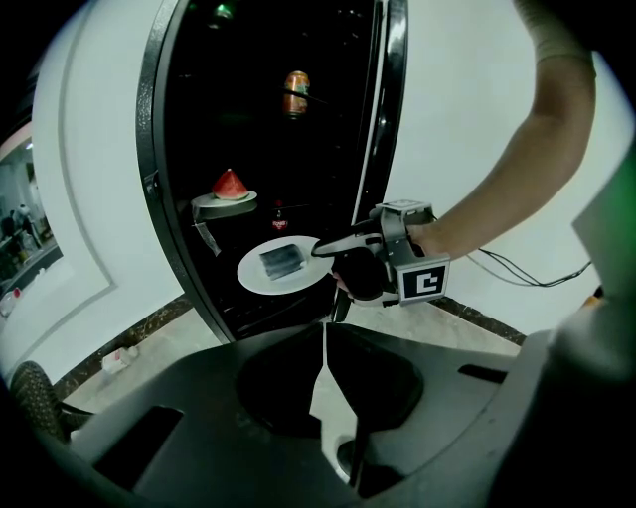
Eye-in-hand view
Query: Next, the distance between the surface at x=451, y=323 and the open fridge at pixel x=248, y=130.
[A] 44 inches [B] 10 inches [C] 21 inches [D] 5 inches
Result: [A] 44 inches
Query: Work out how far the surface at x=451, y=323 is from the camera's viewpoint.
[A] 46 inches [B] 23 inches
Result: [B] 23 inches
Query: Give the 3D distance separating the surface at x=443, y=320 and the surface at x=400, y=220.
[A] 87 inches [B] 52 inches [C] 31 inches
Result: [C] 31 inches
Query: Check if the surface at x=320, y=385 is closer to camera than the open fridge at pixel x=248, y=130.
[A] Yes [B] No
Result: [B] No
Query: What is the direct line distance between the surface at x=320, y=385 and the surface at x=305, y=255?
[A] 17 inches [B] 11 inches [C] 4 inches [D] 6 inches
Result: [A] 17 inches
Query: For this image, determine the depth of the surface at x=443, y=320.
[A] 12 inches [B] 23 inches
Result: [B] 23 inches
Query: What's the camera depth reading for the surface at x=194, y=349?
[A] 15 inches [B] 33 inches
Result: [A] 15 inches
